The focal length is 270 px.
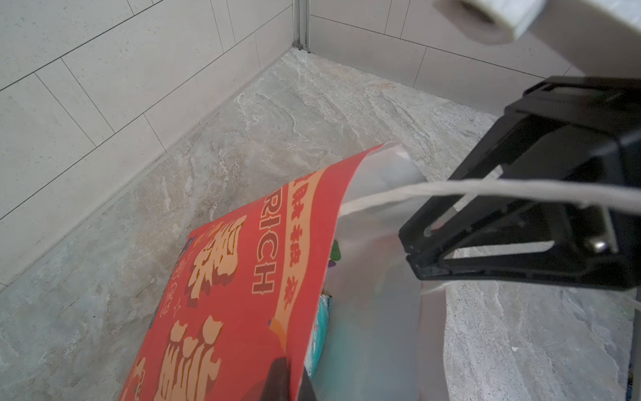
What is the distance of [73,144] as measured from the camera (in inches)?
15.05

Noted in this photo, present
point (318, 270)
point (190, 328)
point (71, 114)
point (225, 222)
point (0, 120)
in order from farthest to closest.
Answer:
point (71, 114), point (0, 120), point (225, 222), point (190, 328), point (318, 270)

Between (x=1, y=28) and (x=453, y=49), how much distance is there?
2.457 feet

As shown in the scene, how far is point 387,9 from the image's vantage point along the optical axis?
0.644m

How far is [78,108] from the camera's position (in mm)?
369

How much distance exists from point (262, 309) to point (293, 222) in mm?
40

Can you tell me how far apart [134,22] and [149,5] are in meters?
0.035

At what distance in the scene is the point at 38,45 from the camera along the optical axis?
1.005 ft

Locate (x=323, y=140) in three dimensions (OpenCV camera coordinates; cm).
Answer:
(0.2, -10.3, 50.8)

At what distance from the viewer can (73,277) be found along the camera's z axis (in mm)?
343

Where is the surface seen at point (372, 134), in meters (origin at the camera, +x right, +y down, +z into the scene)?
(0.093, -0.114, 0.521)

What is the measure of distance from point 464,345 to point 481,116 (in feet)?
1.322

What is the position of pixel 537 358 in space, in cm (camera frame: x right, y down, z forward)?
(24.8, 17.1, 33.5)

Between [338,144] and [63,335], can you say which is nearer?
[63,335]

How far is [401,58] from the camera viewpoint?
693 mm

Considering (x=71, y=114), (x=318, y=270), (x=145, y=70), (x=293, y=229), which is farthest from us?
(x=145, y=70)

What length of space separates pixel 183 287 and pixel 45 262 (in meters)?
0.337

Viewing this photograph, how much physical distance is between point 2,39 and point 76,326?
342mm

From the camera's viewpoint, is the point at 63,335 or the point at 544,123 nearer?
the point at 544,123

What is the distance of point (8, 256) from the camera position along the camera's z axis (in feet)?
1.154

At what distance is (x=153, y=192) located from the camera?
429 mm

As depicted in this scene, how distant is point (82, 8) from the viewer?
326 mm

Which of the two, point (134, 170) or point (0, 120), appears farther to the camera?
point (134, 170)
